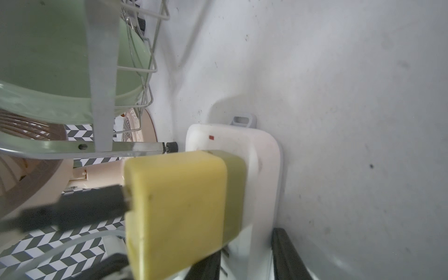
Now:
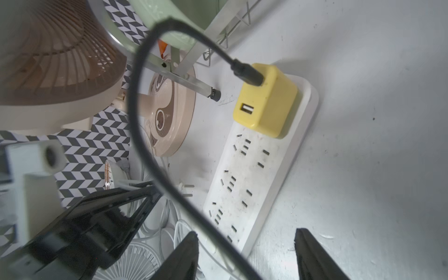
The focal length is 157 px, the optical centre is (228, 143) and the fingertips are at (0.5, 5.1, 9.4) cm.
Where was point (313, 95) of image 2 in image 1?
[263, 151]
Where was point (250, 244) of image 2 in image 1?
out of view
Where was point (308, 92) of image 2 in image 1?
[253, 153]
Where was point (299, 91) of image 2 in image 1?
[236, 160]
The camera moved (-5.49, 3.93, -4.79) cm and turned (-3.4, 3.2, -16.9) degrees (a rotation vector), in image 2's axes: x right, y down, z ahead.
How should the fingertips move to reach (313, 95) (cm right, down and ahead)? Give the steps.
Match in image 1: (263, 151)
Lens distortion: small
Without the rotation = (263, 151) rotated by (3.4, -3.2, 16.9) degrees = (252, 150)
Disparity in x = 252 - 313 = -61 px
Pixels from centre = 252 - 228 = 24 px
Depth = (focal length × move right - pixels from centre × move ahead) / disparity = (157 × (-5.49) - 24 × (-4.79)) / (-61) = (-861.93 - (-114.96)) / (-61) = -746.97 / (-61) = 12.2 cm
Right of the camera ≈ 6.6 cm
Down from the camera ≈ -3.5 cm
Offset = (right, down, depth) - fingertips = (6.6, -3.5, 12.2) - (0.5, 5.1, 9.4) = (6.1, -8.6, 2.8) cm
Between the fingers? no
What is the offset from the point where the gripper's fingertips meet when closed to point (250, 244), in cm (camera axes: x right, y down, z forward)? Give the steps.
Match in image 1: out of view, so can't triangulate
Depth by eye ≈ 15.6 cm
Right of the camera ≈ 2.1 cm
Down from the camera ≈ 9.4 cm
Offset = (right, down, depth) - fingertips = (2.1, 9.4, 15.6) - (0.5, 5.1, 9.4) = (1.6, 4.3, 6.2) cm
Between the fingers? no
